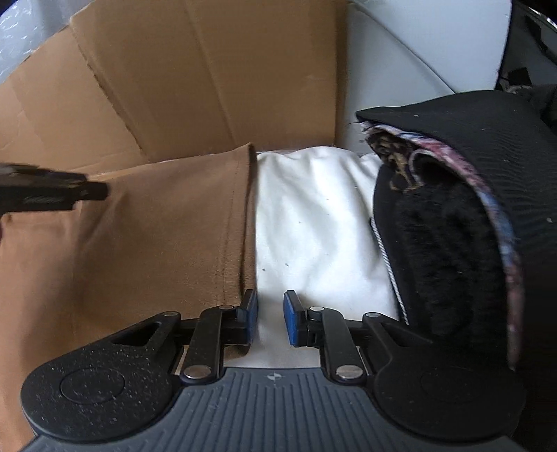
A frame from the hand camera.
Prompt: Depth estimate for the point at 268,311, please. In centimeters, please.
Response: 15cm.

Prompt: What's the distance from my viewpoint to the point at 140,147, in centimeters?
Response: 25cm.

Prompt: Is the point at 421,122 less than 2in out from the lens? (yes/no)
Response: No.

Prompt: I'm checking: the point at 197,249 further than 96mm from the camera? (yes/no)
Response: Yes.

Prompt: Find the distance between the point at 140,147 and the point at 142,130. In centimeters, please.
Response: 3cm.

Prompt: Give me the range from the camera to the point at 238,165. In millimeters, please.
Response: 221mm.

